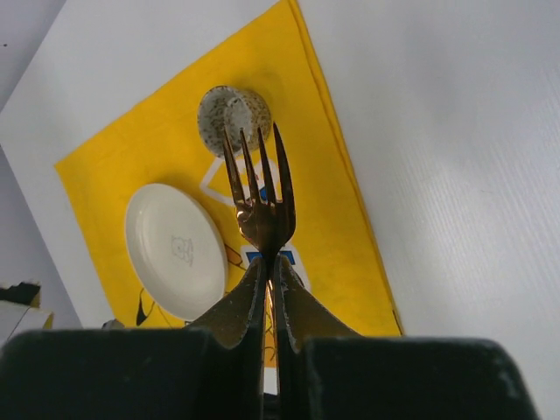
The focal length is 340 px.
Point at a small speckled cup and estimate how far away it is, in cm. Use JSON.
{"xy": [232, 108], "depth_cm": 37.2}
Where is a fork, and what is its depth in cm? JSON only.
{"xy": [265, 220], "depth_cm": 14.2}
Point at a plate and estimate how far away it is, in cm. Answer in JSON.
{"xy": [176, 248], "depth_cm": 49.1}
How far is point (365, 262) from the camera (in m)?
0.339
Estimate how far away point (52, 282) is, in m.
0.801
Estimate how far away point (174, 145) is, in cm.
44.1
